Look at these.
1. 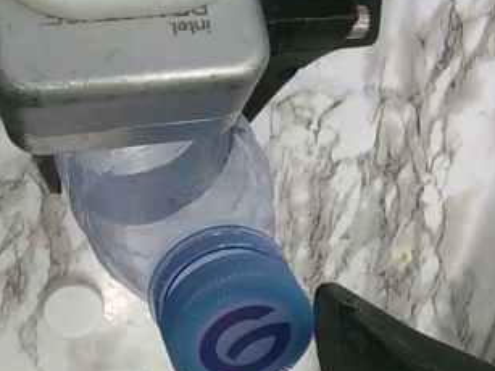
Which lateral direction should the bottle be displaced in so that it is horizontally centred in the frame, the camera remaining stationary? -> Right
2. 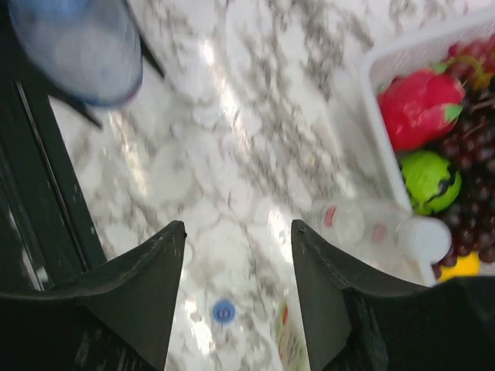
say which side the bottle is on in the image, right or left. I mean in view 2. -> Right
